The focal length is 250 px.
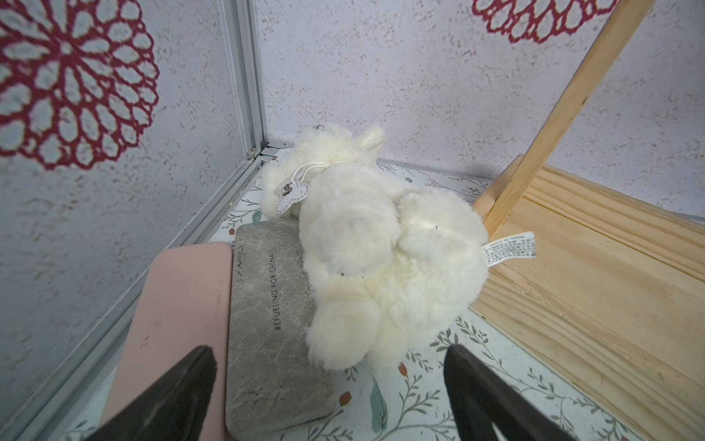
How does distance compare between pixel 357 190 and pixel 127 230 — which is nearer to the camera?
pixel 357 190

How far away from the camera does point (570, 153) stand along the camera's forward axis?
388 millimetres

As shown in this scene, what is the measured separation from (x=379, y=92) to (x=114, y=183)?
36.1 cm

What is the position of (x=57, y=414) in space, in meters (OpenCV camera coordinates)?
(-0.195, 0.130, 0.172)

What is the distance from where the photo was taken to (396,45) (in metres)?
0.352

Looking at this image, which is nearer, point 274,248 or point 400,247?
point 400,247

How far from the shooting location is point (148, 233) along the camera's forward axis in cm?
28.5

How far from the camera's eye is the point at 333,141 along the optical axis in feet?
0.813

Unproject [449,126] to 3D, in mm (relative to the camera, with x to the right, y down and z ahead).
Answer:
(185, -140, 400)

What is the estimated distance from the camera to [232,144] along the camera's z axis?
0.404 m

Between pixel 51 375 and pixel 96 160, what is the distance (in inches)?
6.96

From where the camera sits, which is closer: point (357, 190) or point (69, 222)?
point (357, 190)

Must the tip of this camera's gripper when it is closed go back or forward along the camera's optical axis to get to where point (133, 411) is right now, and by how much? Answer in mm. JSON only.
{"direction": "back", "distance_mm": 31}

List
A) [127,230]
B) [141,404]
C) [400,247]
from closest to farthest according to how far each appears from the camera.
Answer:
[141,404]
[400,247]
[127,230]

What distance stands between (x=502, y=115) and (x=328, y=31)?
28.7 centimetres

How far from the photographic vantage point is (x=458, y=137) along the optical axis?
1.335 ft

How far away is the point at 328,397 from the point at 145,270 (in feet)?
0.854

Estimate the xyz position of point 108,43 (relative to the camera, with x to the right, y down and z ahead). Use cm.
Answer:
(-19.7, -14.3, 21.4)

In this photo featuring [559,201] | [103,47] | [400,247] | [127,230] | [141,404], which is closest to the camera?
[141,404]

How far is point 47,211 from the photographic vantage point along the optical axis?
0.649 feet

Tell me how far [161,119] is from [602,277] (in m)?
0.507

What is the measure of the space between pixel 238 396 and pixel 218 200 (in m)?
0.279

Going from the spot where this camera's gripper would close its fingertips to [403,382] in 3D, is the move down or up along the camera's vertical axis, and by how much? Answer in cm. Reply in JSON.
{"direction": "down", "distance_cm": 6.4}

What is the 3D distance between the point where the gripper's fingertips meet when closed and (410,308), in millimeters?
83

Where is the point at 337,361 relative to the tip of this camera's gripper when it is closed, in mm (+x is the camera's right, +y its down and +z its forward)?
(1, 30, 54)

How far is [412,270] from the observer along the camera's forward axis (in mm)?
155

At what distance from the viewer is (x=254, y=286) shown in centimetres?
19.6
